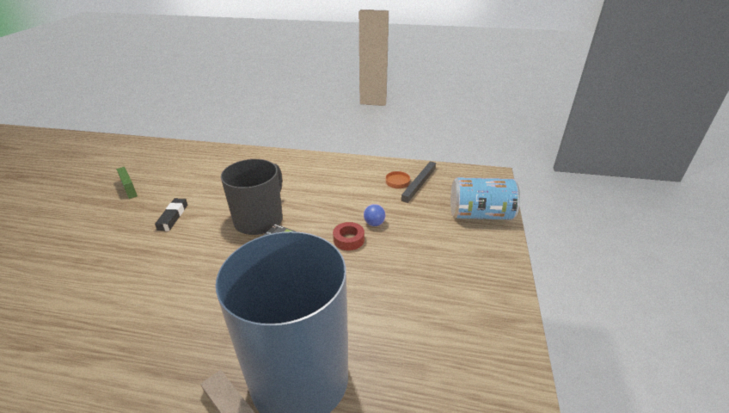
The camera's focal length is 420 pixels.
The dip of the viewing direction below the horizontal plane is 36°.
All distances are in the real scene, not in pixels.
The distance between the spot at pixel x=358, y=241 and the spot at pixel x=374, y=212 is 6.4cm.
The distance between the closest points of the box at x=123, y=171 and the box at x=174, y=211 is 9.2cm.
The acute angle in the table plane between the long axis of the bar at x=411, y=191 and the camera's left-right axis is 61°.
